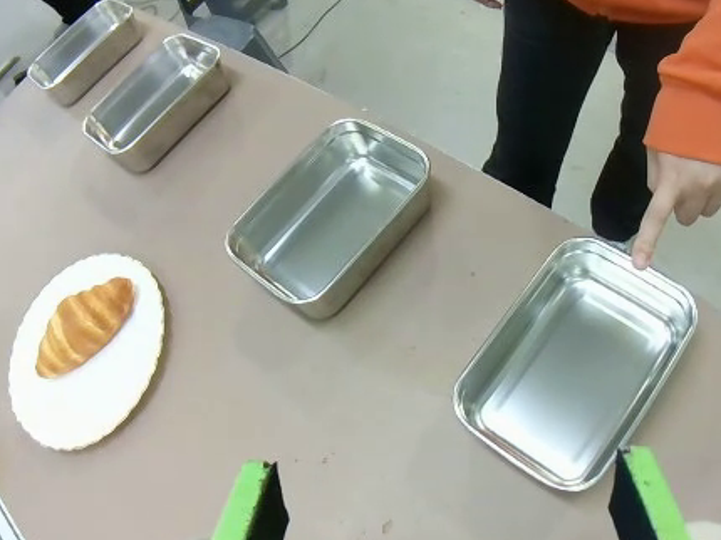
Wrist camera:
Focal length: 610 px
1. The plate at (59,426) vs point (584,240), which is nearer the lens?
Point (584,240) sits closer.
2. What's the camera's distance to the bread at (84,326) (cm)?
I'd say 58.5 cm.
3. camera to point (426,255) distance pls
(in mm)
Looks like 558 mm.
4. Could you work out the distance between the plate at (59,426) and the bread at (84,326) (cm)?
About 10.9 cm.
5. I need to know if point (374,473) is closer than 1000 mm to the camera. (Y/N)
Y
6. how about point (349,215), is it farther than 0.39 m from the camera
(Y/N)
Y
